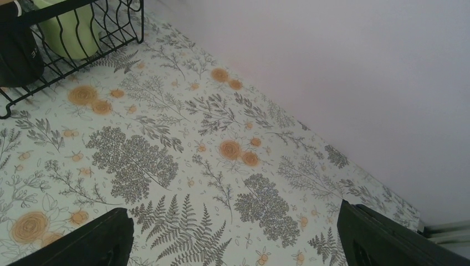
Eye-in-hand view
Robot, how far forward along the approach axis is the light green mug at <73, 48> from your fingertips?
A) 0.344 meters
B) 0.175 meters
A) 0.344 meters
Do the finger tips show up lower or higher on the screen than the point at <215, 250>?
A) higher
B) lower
A) higher
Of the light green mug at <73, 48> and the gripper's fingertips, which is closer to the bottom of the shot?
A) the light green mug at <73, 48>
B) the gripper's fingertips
B) the gripper's fingertips
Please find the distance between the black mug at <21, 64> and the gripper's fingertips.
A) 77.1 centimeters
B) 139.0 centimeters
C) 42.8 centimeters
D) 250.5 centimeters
C) 42.8 centimeters
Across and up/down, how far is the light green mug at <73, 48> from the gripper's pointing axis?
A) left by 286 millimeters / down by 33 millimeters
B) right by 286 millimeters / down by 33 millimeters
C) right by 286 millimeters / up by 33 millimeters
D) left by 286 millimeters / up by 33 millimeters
D) left by 286 millimeters / up by 33 millimeters
